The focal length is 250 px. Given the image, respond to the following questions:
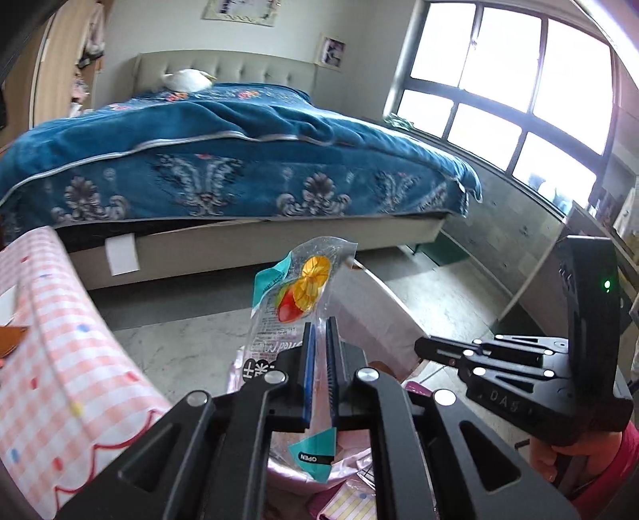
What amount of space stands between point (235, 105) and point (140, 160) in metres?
0.235

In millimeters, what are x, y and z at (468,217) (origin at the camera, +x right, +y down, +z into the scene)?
(1086, -385, 1519)

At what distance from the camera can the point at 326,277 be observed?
0.504 ft

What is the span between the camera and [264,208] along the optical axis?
588 millimetres

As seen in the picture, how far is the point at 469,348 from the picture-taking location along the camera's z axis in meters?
0.145

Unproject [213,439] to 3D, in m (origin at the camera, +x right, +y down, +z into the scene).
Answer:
(-0.034, 0.054, 0.059)

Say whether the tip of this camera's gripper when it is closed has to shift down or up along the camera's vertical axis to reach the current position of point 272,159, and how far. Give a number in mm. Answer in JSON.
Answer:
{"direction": "up", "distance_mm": 286}

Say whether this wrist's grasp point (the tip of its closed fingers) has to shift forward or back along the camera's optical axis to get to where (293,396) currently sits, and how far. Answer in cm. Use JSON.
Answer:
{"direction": "back", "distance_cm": 5.6}

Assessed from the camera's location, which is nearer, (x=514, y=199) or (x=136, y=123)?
(x=136, y=123)

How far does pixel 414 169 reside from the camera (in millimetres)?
735

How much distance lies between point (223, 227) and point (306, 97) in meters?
2.052

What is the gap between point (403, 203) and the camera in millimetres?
827

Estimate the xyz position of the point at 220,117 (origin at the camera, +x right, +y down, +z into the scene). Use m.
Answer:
(-0.205, -0.317, 0.413)

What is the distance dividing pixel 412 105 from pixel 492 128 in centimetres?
86.1

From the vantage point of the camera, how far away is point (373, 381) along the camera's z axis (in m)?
0.075

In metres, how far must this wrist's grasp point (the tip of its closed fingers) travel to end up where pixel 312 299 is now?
0.022

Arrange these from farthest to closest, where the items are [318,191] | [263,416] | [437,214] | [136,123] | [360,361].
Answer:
[437,214] → [318,191] → [136,123] → [360,361] → [263,416]

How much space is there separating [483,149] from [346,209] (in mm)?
1483

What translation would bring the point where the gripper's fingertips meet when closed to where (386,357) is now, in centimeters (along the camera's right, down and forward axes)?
(5.8, 3.9, 6.4)

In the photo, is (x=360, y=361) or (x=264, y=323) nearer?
(x=360, y=361)

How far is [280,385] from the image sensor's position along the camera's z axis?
7.5 cm

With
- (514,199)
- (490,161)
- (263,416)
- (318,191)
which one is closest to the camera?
(263,416)

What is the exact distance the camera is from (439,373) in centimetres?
72.0

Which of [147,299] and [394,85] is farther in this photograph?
[394,85]

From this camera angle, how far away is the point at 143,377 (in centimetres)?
19.5

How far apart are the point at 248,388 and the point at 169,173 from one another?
19.92 inches

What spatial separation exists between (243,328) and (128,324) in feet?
1.251
